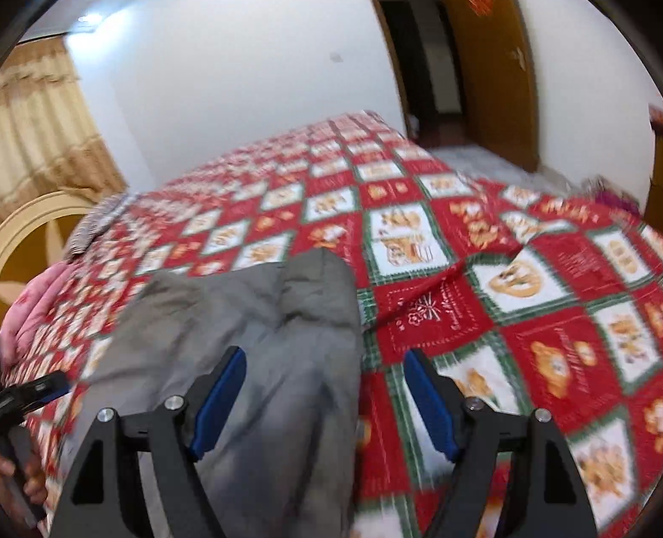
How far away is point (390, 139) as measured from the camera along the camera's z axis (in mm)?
623

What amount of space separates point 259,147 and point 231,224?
746mm

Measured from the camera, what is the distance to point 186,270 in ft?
1.220

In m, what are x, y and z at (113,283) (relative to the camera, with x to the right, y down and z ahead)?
(-0.505, 0.025, 0.447)

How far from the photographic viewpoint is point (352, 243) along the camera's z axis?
1.058 ft

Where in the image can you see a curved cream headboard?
(28, 231)

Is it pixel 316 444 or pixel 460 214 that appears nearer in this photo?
pixel 316 444

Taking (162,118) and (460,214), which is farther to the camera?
(162,118)

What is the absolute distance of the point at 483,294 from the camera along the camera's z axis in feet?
0.673

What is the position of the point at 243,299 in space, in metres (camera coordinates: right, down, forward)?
(-0.087, 0.030, 0.248)

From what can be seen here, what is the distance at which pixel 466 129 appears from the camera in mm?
2107

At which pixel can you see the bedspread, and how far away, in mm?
(439, 278), 233 mm

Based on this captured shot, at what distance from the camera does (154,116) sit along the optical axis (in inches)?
62.56

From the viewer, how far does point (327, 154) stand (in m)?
0.626

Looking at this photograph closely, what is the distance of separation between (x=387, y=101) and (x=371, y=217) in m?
1.941

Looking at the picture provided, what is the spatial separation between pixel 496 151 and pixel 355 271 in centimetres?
230.7

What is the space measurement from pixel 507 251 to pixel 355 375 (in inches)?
8.46

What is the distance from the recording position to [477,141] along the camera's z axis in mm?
2014

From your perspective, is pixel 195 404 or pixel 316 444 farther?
pixel 316 444
